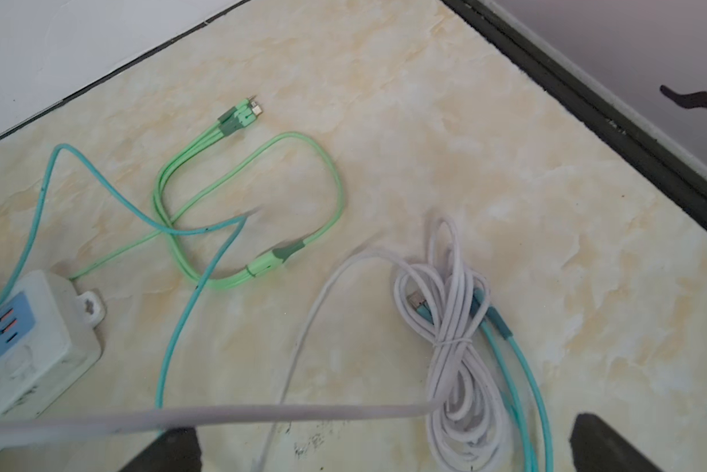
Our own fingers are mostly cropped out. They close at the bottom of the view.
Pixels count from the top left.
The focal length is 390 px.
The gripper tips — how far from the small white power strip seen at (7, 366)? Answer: 28.3 centimetres
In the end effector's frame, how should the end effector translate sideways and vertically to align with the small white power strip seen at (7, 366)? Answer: left: 23.6 centimetres, down: 10.1 centimetres
